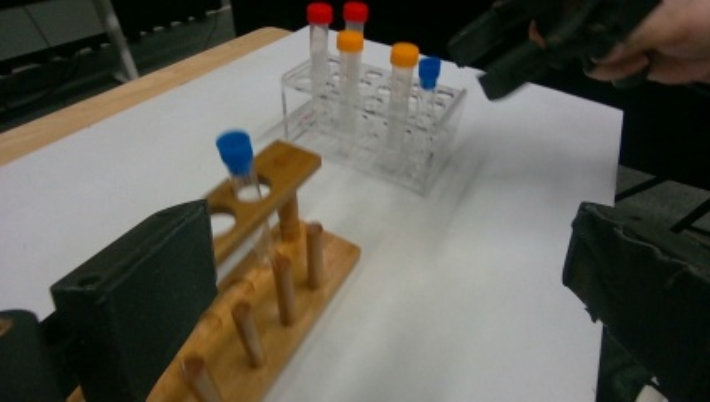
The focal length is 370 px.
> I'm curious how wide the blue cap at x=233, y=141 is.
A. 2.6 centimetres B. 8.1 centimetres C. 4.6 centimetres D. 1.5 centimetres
D
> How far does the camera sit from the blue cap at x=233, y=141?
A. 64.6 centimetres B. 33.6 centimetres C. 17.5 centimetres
C
